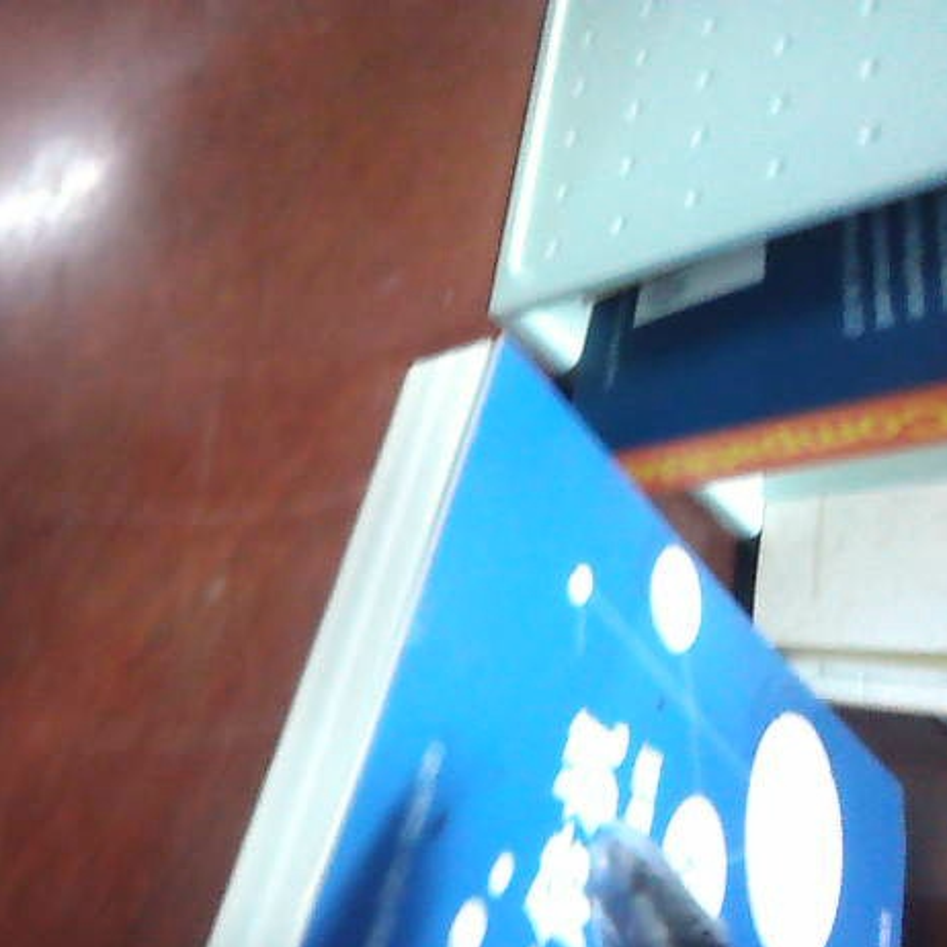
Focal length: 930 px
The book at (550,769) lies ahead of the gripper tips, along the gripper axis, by 55 mm.
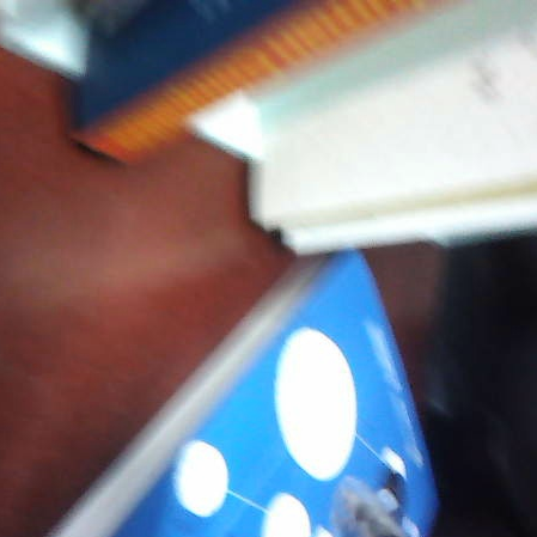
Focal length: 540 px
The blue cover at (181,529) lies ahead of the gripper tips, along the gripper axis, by 45 mm.
